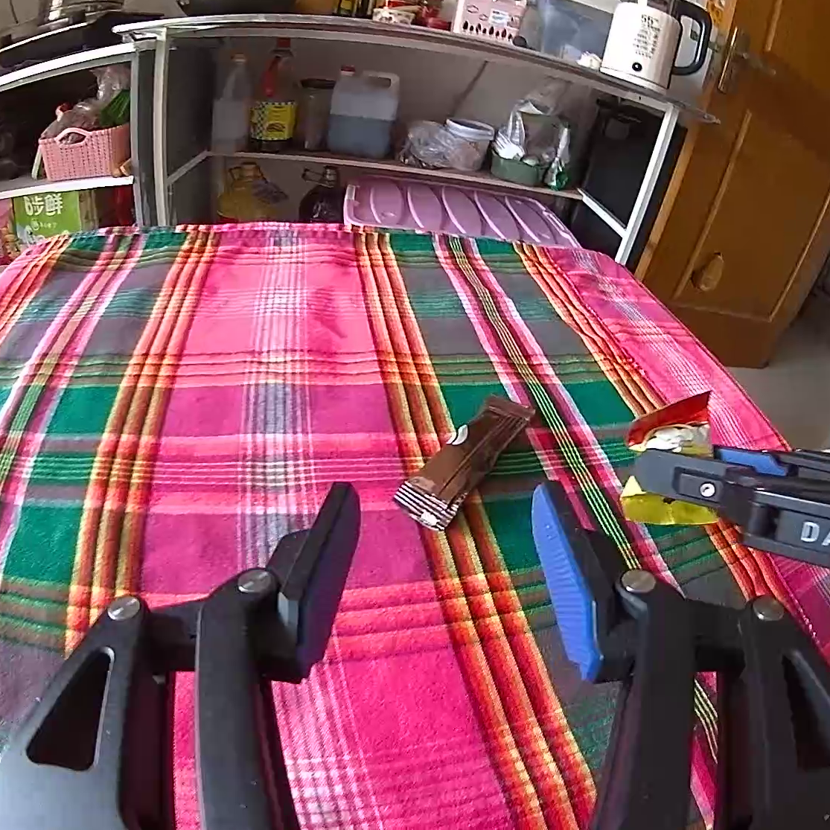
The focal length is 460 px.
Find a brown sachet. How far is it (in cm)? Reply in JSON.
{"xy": [432, 495], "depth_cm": 18.3}
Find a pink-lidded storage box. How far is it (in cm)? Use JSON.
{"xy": [385, 203], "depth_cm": 97.7}
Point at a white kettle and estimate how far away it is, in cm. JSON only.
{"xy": [646, 21], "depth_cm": 62.4}
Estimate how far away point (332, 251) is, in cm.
34.4
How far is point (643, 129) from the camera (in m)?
1.084
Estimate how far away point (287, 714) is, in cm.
11.0
